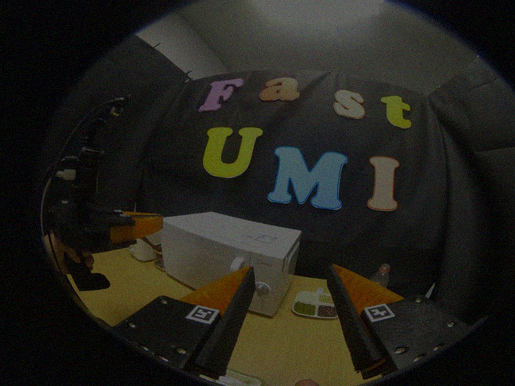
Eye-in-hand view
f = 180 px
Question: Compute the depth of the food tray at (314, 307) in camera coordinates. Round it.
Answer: approximately 16 inches

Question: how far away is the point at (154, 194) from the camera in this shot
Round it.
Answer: approximately 37 inches

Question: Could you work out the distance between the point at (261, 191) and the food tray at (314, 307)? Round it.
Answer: approximately 24 inches

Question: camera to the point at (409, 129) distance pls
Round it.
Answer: approximately 23 inches

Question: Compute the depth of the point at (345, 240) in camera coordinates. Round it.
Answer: approximately 27 inches

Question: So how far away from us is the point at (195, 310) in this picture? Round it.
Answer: approximately 3 inches

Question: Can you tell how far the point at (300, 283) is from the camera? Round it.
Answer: approximately 23 inches

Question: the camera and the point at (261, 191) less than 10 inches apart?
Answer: no

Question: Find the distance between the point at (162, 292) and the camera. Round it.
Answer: approximately 15 inches

